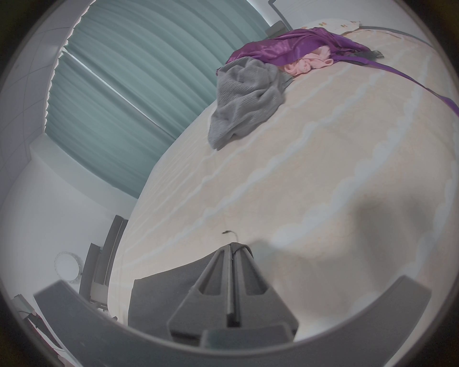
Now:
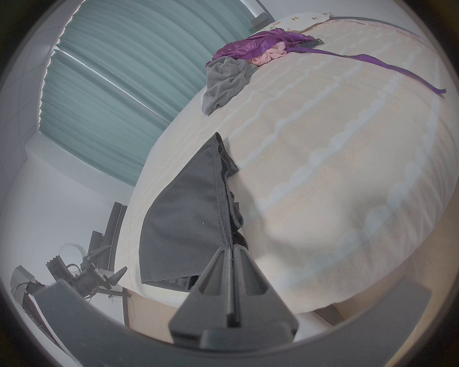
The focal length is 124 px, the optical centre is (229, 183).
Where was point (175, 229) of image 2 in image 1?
out of view
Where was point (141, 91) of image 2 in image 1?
[146, 103]
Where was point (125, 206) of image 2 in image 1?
[126, 220]
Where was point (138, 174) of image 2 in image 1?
[141, 187]
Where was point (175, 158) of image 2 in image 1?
[169, 210]
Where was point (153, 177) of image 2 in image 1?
[146, 218]
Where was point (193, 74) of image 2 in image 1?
[202, 86]
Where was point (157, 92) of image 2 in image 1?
[163, 104]
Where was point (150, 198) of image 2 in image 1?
[139, 252]
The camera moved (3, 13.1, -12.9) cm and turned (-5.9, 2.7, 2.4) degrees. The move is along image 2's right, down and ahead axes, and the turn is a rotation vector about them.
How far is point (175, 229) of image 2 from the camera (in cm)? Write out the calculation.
Match in image 1: out of view, so can't triangulate
Depth ≈ 17.0 cm
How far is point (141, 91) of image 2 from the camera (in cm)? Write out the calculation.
Match in image 1: (146, 103)
Lens distortion: too large to triangulate
Depth ≈ 106.5 cm
